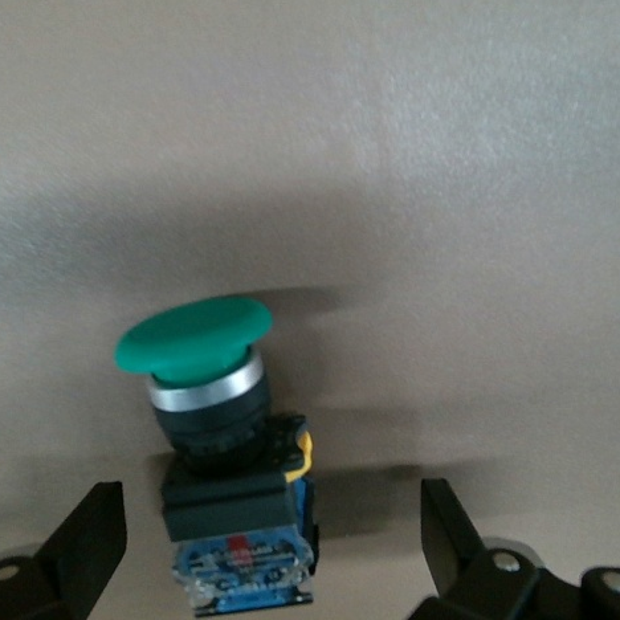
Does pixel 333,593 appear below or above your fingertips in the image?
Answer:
below
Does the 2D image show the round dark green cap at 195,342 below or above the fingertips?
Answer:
above
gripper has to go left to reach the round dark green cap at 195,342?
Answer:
yes
